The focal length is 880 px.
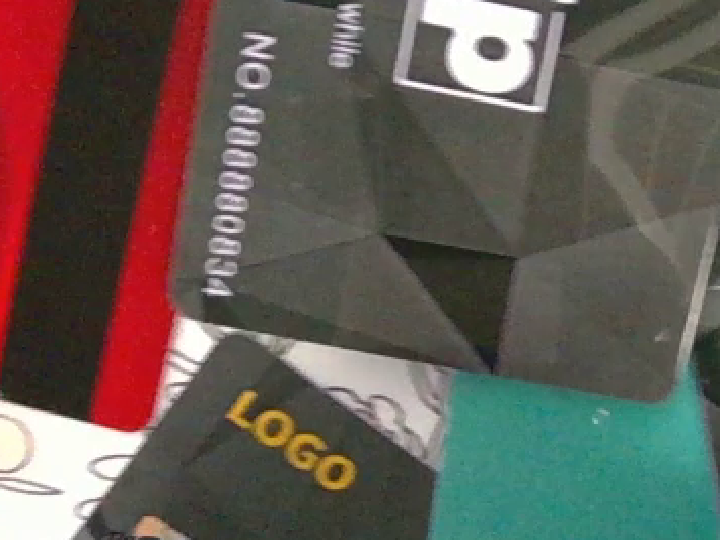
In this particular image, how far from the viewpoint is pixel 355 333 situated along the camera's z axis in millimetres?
94

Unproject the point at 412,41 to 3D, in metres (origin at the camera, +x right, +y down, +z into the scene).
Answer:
(0.006, -0.023, 0.089)

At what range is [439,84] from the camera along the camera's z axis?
0.292 ft

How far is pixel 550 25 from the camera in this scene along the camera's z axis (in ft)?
0.286

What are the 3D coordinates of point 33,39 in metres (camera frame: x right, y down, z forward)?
(-0.033, -0.024, 0.094)

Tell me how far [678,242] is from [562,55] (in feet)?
0.075

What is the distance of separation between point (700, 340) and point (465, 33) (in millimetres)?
41

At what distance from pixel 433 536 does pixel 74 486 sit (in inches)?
1.58

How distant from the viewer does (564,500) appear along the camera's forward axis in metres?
0.095

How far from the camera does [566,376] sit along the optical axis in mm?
93

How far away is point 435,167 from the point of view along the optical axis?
90 millimetres

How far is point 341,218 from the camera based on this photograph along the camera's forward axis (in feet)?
0.303

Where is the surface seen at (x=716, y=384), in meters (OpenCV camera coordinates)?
(0.039, 0.012, 0.091)

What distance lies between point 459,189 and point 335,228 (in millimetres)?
13

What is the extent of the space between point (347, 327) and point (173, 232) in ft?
0.069

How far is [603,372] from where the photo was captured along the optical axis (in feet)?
0.302

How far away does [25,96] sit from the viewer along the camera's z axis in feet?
0.311
